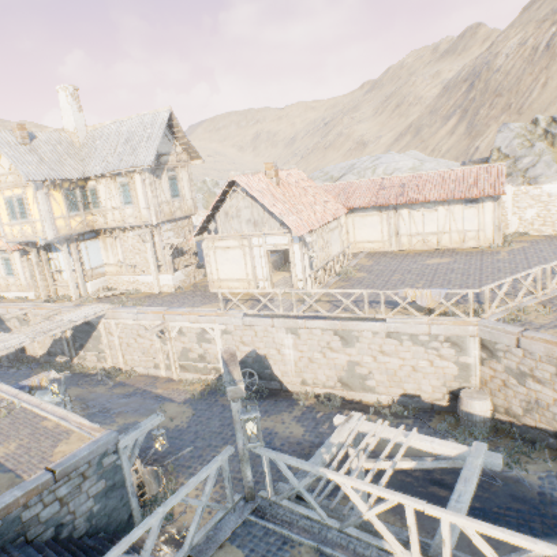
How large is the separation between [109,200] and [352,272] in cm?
1407

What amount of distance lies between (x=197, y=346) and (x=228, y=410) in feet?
12.4

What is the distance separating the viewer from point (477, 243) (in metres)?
26.1

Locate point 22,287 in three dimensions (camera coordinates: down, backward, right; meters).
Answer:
(0.57, -27.74, -16.83)

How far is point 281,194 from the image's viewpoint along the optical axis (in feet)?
71.9

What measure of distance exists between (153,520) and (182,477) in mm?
8320

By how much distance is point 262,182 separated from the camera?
2166cm

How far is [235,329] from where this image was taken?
19.1 metres

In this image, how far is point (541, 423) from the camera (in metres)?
13.8

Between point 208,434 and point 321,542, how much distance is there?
9.89 meters

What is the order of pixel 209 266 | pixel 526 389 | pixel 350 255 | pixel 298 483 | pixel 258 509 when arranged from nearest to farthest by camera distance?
pixel 298 483, pixel 258 509, pixel 526 389, pixel 209 266, pixel 350 255

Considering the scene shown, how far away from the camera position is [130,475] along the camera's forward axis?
11328mm

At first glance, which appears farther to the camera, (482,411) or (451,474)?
(482,411)

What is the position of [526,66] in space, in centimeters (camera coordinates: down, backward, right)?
(-2965, -6257, 3435)

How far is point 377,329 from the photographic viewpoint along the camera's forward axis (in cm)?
1631

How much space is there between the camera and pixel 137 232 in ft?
75.8

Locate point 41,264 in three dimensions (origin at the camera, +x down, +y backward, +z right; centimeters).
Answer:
(-95, -2785, -1561)

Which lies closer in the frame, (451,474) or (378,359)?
(451,474)

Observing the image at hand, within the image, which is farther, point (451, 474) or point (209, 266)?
point (209, 266)

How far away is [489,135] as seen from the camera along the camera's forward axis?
58.0 m

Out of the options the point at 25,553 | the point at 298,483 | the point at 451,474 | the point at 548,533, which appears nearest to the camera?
the point at 298,483

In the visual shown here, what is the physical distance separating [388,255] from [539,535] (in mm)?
17834

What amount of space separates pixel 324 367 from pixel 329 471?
10.9 meters
